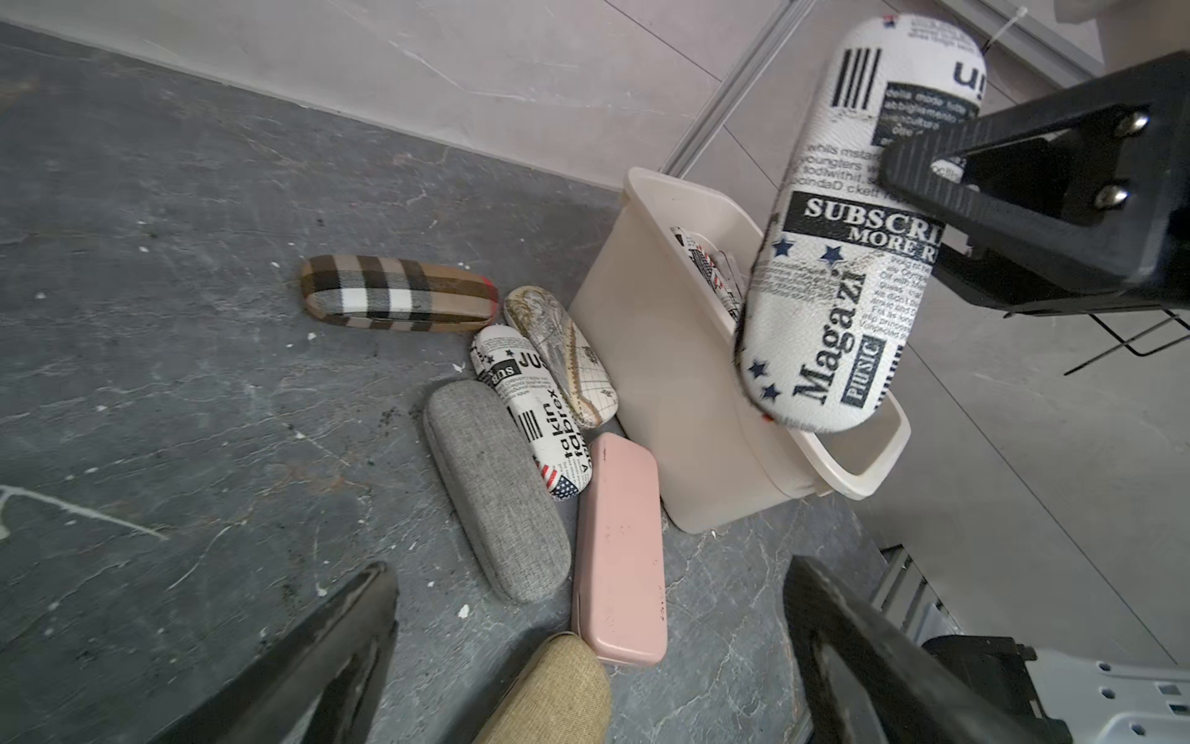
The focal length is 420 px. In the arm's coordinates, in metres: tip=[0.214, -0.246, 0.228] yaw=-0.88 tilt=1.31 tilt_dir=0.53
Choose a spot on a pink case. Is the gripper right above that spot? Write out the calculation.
Pink case: pixel (617, 618)
Where the gripper would land: (384, 718)
Offset right in the picture ≈ 0.132 m
Offset up in the picture ≈ 0.057 m
Picture right, in the arm's axes = (cos(yaw), sin(yaw)) = (cos(-0.88), sin(-0.88)) = (0.637, -0.771)
Picture up, in the arm's axes = (-sin(yaw), cos(yaw)) = (0.771, 0.637)
Move = offset right × picture right + offset up × picture up = 0.132 × (0.637, -0.771) + 0.057 × (0.771, 0.637) = (0.128, -0.065) m
Target = tip + move = (0.214, -0.246) + (0.128, -0.065) = (0.342, -0.311) m
Distance to move = √(0.128² + (-0.065)²) = 0.144 m
Lined up (within 0.02 m)? 0.144 ≥ 0.02, so no
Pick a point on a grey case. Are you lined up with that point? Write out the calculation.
Grey case: pixel (493, 482)
Where the gripper would land: (384, 718)
Offset right in the picture ≈ 0.024 m
Offset up in the picture ≈ 0.120 m
Picture right, in the arm's axes = (cos(yaw), sin(yaw)) = (cos(-0.88), sin(-0.88)) = (0.637, -0.771)
Picture up, in the arm's axes = (-sin(yaw), cos(yaw)) = (0.771, 0.637)
Move = offset right × picture right + offset up × picture up = 0.024 × (0.637, -0.771) + 0.120 × (0.771, 0.637) = (0.108, 0.058) m
Target = tip + move = (0.214, -0.246) + (0.108, 0.058) = (0.322, -0.188) m
Distance to move = √(0.108² + 0.058²) = 0.123 m
Lined up (within 0.02 m)? 0.123 ≥ 0.02, so no
